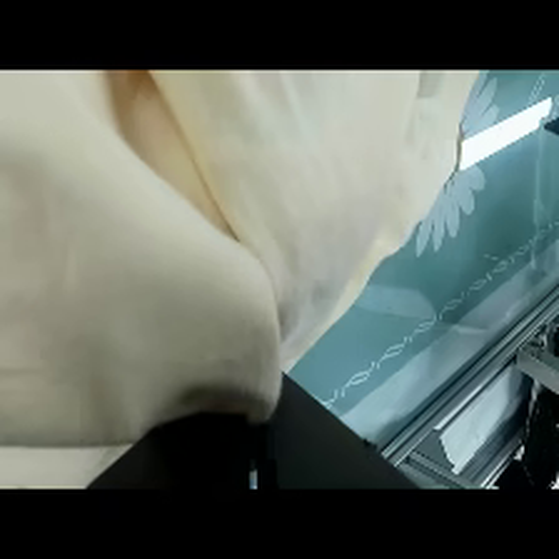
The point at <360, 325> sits 13.4 inches from the camera.
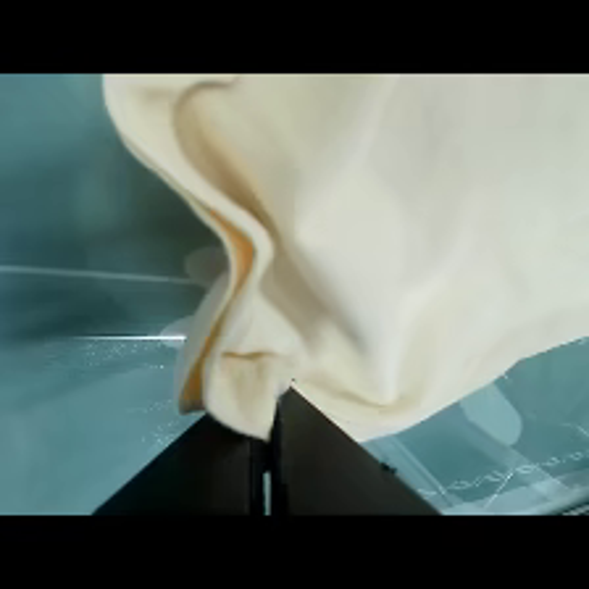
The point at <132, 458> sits 7.2 inches from the camera.
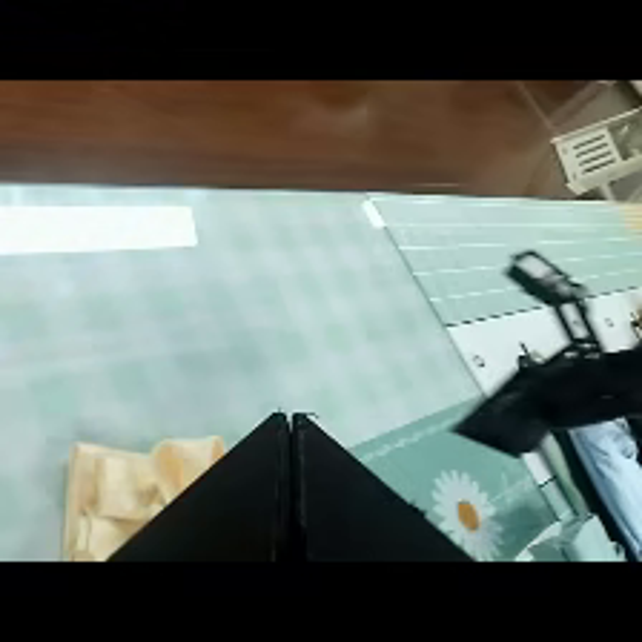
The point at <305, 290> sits 35.1 inches from the camera.
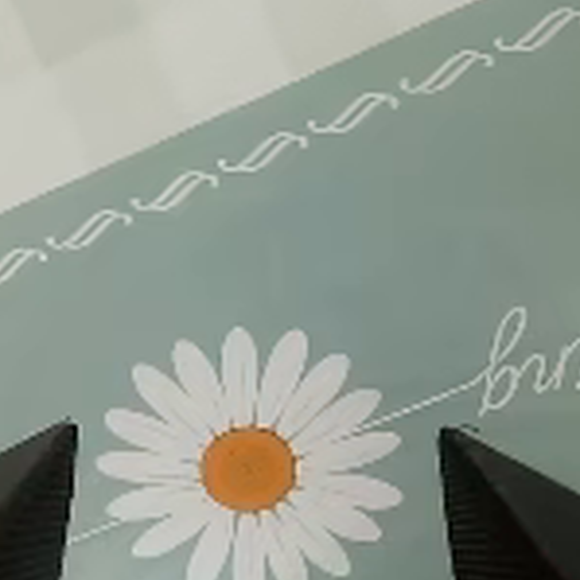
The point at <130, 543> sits 14.8 inches from the camera.
